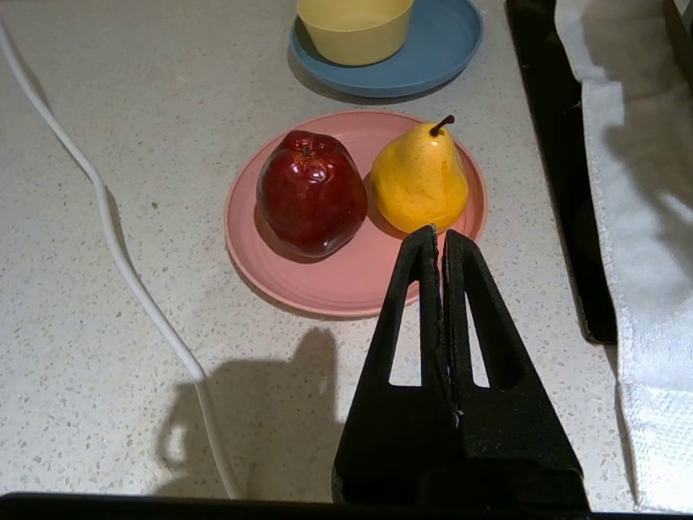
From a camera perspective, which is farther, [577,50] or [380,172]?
[577,50]

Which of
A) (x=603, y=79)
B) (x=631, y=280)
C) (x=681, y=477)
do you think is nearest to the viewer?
(x=681, y=477)

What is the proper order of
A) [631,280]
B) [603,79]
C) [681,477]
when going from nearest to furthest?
[681,477], [631,280], [603,79]

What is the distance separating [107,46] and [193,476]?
0.457 meters

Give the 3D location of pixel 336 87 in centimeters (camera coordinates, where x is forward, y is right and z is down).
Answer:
(43.8, -0.9, -16.0)

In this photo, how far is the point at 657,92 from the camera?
403mm

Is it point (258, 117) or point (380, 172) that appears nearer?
point (380, 172)

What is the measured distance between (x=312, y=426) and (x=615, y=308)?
20.9 centimetres

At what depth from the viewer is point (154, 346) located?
1.038 ft

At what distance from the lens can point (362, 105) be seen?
44.5cm

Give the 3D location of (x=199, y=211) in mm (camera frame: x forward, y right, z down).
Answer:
(380, -114, -38)

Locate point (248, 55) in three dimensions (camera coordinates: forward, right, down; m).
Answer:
(0.496, -0.100, -0.211)

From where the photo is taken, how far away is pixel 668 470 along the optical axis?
242 millimetres

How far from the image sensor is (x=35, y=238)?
0.376 meters

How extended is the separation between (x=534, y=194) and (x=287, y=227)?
20.5 cm

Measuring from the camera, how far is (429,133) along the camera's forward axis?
286 millimetres

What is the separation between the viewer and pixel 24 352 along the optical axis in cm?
32.3

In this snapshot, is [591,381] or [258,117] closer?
[591,381]

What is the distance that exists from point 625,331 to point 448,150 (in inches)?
6.36

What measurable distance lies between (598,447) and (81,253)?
1.234 feet

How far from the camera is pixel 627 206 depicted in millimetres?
345

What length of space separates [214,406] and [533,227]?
0.849 ft

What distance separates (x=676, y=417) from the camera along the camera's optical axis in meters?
0.255
